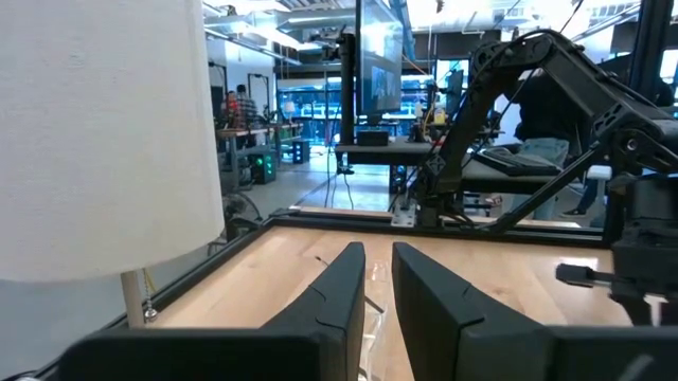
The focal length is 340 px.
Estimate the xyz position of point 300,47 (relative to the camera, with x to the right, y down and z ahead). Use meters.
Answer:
(-0.596, -2.125, 4.940)

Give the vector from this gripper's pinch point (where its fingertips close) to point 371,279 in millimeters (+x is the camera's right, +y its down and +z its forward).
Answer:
(38, 121, 453)

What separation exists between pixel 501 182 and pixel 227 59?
4774 millimetres

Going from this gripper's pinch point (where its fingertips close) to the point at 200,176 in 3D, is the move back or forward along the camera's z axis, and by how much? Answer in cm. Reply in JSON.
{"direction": "forward", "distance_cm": 13.5}

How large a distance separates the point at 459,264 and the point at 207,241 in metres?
0.49

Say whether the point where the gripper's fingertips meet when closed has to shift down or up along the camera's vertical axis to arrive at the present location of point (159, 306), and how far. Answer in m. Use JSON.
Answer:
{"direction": "down", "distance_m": 0.138}

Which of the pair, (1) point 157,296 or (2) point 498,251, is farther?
(2) point 498,251

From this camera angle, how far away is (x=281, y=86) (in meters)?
5.06

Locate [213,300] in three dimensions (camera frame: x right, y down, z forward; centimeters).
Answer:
(-18.9, 15.6, 50.4)

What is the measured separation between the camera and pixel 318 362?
0.04 metres

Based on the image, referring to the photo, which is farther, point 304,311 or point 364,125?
point 364,125

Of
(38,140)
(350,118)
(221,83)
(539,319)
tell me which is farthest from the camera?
(221,83)

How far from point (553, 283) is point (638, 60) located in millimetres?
417

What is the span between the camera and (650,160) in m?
0.37

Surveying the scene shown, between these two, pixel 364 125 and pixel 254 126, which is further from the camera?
pixel 254 126

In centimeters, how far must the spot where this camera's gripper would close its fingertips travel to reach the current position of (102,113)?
17.7

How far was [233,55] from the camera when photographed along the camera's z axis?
4.91 meters

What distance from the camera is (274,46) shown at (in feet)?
16.40

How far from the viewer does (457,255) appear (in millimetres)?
656

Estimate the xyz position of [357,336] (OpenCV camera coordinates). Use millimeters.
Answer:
(3, 31, 75)

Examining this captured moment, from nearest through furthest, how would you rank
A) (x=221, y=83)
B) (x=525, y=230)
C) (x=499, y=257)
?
(x=499, y=257) < (x=525, y=230) < (x=221, y=83)

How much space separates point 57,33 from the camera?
0.17m

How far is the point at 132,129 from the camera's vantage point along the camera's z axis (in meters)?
0.20

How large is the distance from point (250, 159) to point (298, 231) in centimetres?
441.4

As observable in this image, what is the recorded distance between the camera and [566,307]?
0.48 meters

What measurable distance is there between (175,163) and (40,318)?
250.1cm

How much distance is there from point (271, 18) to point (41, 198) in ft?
17.59
